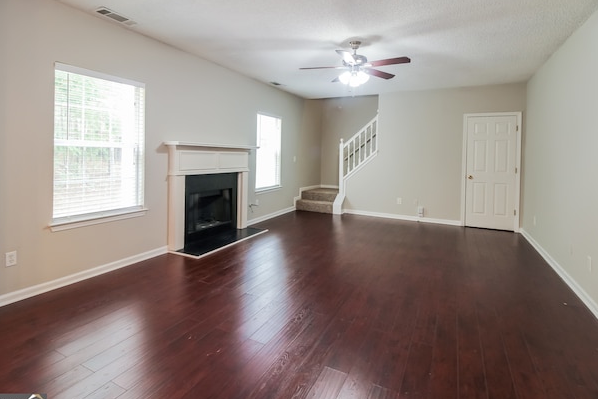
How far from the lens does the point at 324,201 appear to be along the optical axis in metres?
7.54

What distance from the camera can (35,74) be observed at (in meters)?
2.90

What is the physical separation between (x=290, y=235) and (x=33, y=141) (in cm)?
339

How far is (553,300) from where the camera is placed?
2965mm

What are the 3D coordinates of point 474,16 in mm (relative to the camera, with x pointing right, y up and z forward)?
(1669, 1739, 3124)

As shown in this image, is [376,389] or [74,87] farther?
[74,87]

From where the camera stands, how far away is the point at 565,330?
2.43m

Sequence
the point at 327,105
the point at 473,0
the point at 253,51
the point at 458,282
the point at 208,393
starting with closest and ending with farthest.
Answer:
the point at 208,393 → the point at 473,0 → the point at 458,282 → the point at 253,51 → the point at 327,105

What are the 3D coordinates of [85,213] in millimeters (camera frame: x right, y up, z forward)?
(-2167, -142, 3381)

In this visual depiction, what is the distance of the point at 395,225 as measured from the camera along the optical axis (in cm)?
618

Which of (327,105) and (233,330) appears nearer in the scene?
(233,330)

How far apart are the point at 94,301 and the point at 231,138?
323cm

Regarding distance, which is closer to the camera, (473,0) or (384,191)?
(473,0)

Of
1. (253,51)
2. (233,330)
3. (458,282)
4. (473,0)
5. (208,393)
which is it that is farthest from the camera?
(253,51)

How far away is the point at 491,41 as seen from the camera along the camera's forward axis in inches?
148

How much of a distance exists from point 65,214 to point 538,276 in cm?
493

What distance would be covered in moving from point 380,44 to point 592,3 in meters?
1.92

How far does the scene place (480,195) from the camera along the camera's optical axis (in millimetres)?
6052

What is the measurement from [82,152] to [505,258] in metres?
5.06

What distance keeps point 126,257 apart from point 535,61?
5802 mm

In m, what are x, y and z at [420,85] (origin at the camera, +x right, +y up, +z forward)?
(2.21, 2.08, 5.99)

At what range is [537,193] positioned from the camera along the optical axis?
4.73 metres

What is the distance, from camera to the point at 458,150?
6.17 m
